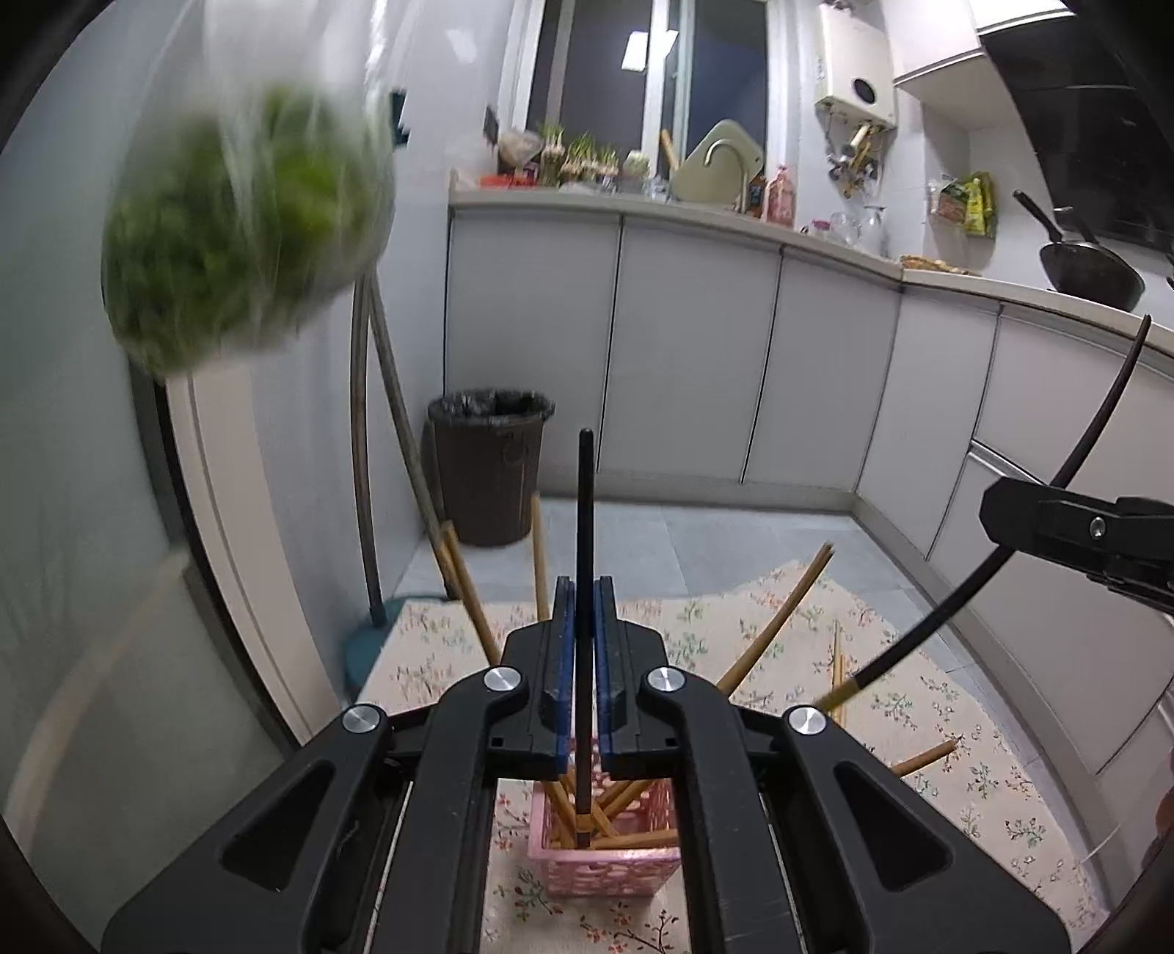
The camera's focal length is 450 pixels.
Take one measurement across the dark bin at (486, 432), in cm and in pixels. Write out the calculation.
Actual size ~ 36.4 cm
Opposite edges: (491, 389), (491, 545)
Apparent size = 545 - 389 = 156 px
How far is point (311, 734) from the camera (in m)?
0.271
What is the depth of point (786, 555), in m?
1.038
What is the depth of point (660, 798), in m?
0.211
